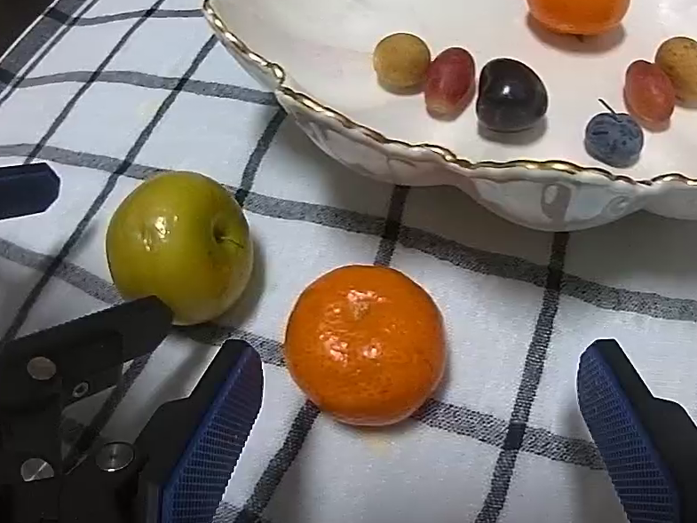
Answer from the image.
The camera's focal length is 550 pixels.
If the green fruit @ 178,238 were nudged slightly to the right in the image, would the gap between it and the mandarin @ 366,350 in the photo shrink?
[A] no
[B] yes
Answer: B
Sweeping across the image from its right edge, which of the green fruit @ 178,238 or the mandarin @ 366,350 would the gripper draw level with first?
[A] the mandarin
[B] the green fruit
Answer: A
